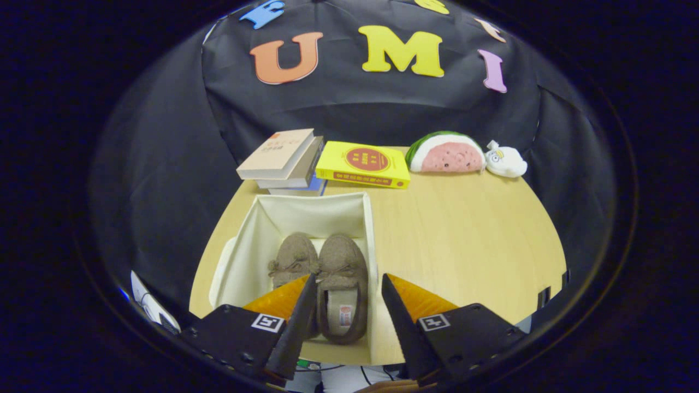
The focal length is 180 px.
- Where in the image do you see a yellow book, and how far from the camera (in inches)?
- 363,164, 19.8 in
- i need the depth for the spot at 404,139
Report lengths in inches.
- The camera is 30.5 in from the spot at 404,139.
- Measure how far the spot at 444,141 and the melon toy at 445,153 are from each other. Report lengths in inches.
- Roughly 1.8 in.
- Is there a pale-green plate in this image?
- No
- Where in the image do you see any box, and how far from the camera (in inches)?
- 256,230, 10.0 in
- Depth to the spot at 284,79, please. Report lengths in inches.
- It's about 21.9 in away.
